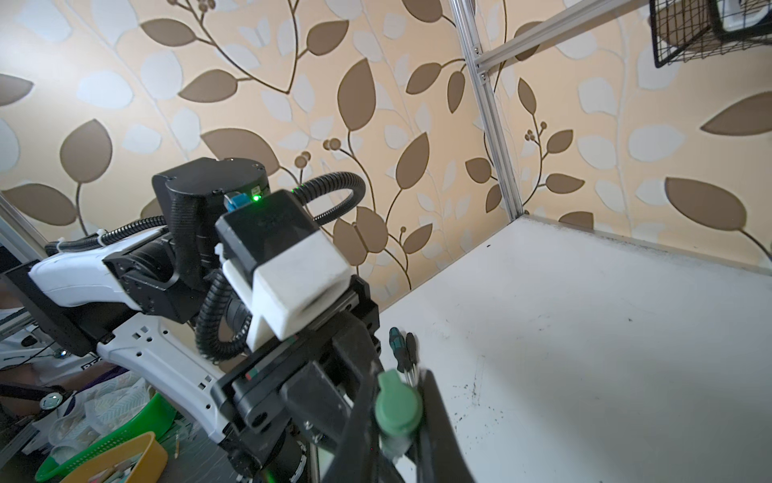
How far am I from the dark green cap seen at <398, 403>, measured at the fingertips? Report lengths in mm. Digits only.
26

